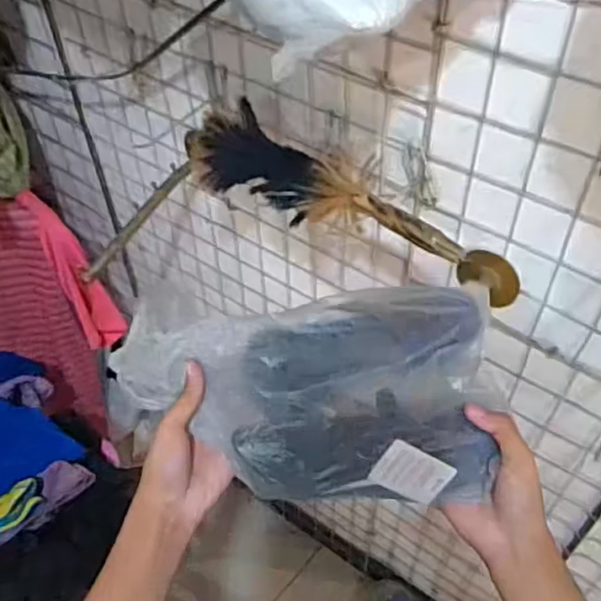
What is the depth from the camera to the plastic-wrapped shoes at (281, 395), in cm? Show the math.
Edges: (109, 395), (500, 395)
Real size across the view ≈ 29.9 cm
Apparent size = 500 - 109 = 391 px
Focal length ≈ 660 px
Depth = focal length × real size / apparent size = 660 × 29.9 / 391 = 50.5 cm
